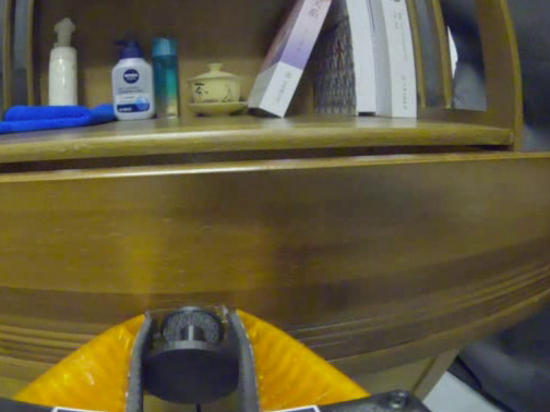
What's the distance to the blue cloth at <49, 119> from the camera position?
33.4 cm.
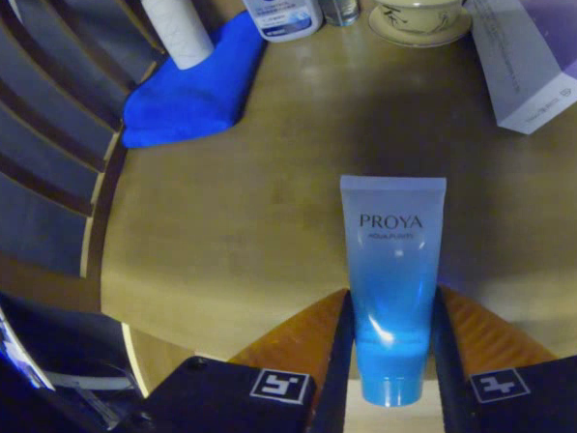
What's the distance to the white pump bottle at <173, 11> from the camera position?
21.9 cm.
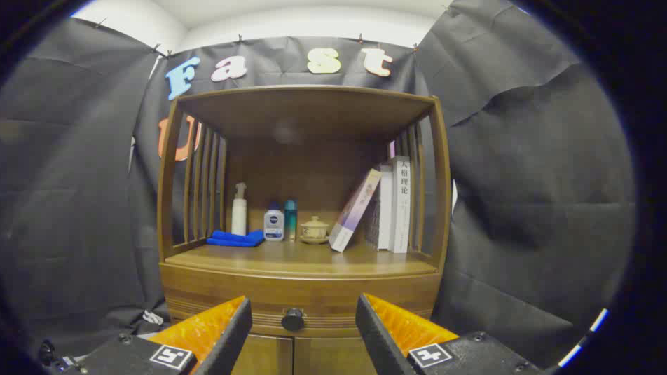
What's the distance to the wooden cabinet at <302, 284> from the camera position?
32.7 cm.
